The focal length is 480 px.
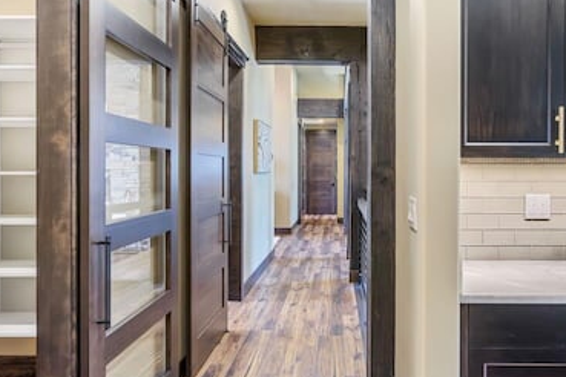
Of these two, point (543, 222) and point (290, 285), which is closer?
point (543, 222)

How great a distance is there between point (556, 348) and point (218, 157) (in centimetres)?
270

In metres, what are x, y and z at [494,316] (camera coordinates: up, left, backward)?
(-0.41, -0.69, -1.49)

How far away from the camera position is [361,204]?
15.5 ft

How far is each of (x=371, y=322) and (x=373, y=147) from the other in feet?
2.85

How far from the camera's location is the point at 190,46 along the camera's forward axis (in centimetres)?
293

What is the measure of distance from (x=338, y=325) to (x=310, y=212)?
9.58 metres

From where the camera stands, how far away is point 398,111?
7.30ft

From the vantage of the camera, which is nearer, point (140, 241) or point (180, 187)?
point (140, 241)

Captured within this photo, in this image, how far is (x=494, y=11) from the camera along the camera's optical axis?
166cm

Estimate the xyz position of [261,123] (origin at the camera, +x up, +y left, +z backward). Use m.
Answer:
(0.85, 0.26, -6.27)

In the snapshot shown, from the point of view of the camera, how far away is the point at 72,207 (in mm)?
1733

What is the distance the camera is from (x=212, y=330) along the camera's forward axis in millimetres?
3535

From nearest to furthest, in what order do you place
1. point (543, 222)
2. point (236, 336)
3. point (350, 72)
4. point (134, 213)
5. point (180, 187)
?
point (543, 222), point (134, 213), point (180, 187), point (236, 336), point (350, 72)

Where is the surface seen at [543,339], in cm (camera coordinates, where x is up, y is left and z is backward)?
(-49, -84, -147)

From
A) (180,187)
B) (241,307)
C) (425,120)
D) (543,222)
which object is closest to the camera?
(425,120)

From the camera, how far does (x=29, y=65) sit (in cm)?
305

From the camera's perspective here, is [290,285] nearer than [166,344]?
No

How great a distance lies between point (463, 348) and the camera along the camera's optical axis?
1498 mm

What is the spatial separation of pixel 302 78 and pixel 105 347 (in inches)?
372

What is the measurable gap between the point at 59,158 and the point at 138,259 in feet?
2.60

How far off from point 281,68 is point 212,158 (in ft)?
20.3

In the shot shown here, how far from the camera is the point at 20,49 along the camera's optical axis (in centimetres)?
322
